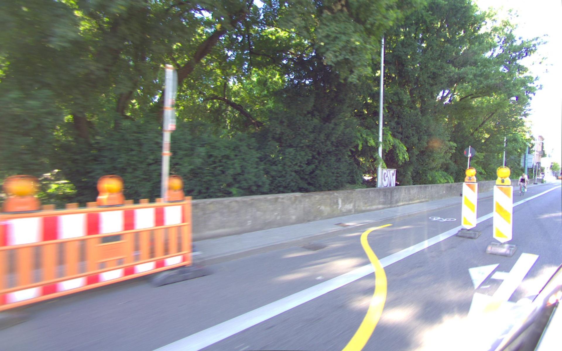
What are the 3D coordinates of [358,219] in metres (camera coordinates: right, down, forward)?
(2.37, 1.32, 8.50)

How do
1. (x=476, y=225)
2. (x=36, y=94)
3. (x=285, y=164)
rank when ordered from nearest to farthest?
(x=36, y=94), (x=476, y=225), (x=285, y=164)

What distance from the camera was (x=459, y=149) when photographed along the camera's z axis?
20.6 metres

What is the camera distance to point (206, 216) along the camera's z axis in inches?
228

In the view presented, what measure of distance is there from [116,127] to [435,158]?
1630cm

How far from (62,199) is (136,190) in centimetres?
386

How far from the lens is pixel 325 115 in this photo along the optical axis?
36.5 feet

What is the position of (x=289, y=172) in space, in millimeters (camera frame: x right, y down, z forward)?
(413, 6, 9569)

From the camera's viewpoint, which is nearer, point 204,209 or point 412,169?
point 204,209

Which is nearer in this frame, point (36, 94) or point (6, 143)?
point (6, 143)

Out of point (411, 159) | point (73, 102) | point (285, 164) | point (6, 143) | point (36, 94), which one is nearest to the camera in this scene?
point (6, 143)

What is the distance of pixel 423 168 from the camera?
52.5 ft

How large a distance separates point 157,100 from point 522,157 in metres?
48.3

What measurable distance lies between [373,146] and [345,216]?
574 cm

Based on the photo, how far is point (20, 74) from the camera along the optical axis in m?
5.49

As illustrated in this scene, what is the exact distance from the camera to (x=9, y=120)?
4.79 m

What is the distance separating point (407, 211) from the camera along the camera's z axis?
10175 millimetres

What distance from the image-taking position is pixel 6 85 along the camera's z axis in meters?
5.22

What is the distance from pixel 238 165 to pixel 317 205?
98.3 inches

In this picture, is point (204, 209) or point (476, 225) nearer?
point (204, 209)

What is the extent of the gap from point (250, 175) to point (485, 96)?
86.7 feet

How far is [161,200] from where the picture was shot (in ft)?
21.4

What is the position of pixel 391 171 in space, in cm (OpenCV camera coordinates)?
(531, -4, 1344)
